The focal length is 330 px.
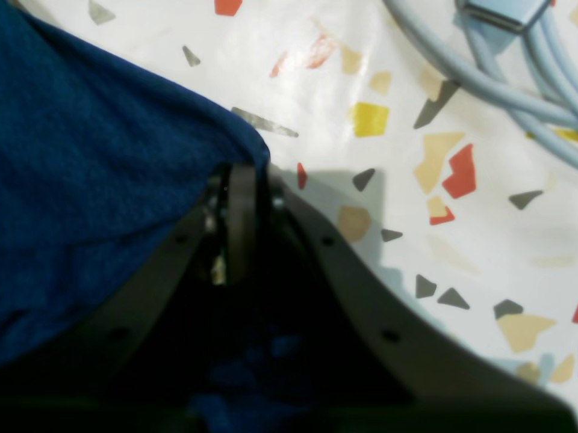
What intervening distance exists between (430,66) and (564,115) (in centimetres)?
3.8

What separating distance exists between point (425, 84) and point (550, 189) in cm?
4.7

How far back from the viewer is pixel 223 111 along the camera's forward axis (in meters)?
0.098

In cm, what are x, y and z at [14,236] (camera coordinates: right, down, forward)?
(-9.6, 0.7, 10.5)

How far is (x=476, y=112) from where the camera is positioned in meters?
0.099

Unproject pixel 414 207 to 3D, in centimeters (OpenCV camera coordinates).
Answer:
(3.8, -0.3, 10.6)

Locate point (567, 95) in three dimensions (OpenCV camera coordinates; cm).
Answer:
(7.4, -3.2, 9.6)

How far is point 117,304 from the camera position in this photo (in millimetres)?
61

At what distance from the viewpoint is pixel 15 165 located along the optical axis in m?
0.100

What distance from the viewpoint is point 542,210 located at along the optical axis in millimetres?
105

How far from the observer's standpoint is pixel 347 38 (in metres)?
0.097

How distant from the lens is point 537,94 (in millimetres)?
97

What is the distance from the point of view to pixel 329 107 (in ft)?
0.331

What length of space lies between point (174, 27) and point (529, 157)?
0.366 feet

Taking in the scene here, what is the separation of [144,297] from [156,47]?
79mm

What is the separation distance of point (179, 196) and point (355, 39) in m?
0.071

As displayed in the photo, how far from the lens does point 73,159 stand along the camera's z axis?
100 mm

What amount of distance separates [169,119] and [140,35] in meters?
0.029
